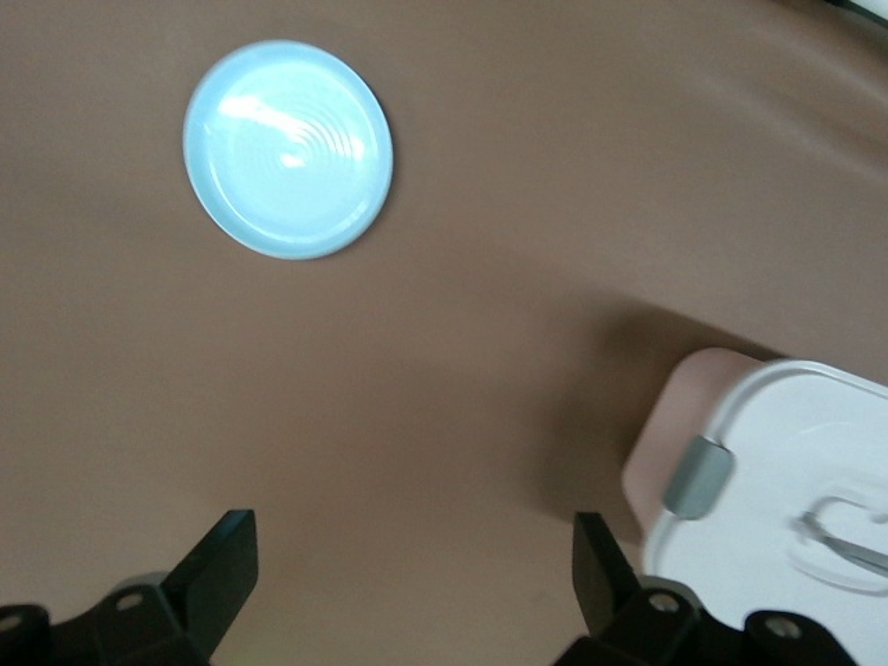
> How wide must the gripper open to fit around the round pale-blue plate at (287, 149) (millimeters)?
190 mm
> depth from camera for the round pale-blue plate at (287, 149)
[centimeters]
49.2 cm
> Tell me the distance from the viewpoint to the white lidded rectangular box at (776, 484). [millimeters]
425 mm
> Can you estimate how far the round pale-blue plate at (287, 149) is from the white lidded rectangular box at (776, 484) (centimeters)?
50.6 cm
